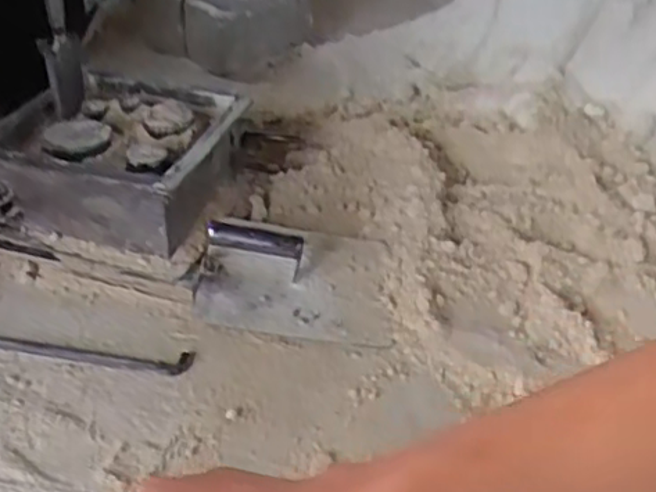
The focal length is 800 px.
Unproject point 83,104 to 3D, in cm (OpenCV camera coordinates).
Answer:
(-27.6, -16.0, 89.6)

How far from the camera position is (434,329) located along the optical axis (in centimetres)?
80.6

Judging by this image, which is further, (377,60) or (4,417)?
(377,60)

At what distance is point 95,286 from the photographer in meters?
0.826

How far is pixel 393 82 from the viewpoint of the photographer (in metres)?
1.182

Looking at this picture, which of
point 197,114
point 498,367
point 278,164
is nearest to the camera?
point 498,367

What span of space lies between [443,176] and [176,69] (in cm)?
48.2

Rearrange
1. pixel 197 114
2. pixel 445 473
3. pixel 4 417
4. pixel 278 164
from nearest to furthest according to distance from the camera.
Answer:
pixel 445 473 → pixel 4 417 → pixel 197 114 → pixel 278 164

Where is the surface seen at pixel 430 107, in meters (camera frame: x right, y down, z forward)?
(0.145, -0.196, 1.126)

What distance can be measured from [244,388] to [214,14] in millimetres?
623

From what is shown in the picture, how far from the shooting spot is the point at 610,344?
0.830m

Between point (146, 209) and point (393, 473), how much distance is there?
20.37 inches

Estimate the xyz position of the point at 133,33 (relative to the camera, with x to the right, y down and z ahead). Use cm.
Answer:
(-31.4, -34.3, 128.3)

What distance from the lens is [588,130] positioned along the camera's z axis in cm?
103.1

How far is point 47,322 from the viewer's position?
80.2 cm

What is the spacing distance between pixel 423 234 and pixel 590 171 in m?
0.246

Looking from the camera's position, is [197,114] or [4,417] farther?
[197,114]

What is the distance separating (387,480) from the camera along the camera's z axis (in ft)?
1.089

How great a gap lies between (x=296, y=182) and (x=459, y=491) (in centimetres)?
65.3

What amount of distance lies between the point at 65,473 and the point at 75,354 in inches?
5.27

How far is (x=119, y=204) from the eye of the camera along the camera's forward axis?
2.599 feet

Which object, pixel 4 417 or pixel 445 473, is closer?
pixel 445 473

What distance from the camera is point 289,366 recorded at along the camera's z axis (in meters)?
0.772
